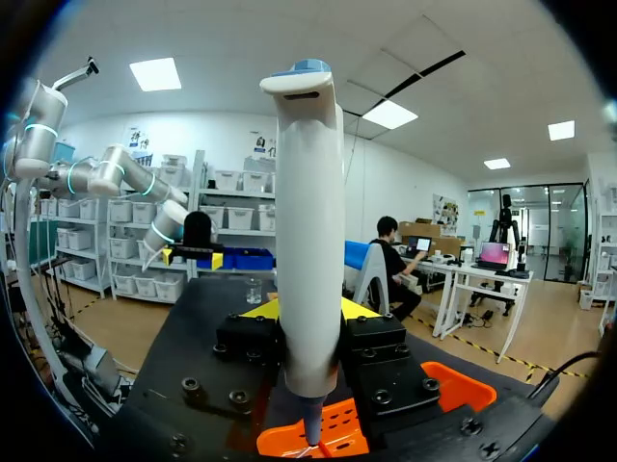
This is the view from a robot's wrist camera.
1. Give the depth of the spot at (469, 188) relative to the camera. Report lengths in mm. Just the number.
4684
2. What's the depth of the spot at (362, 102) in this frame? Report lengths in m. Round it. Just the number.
2.18
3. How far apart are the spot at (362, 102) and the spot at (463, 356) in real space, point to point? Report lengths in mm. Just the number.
2974
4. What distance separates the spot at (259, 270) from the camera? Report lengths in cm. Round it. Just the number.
209
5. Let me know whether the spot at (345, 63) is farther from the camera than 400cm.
no
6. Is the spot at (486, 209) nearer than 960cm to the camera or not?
yes
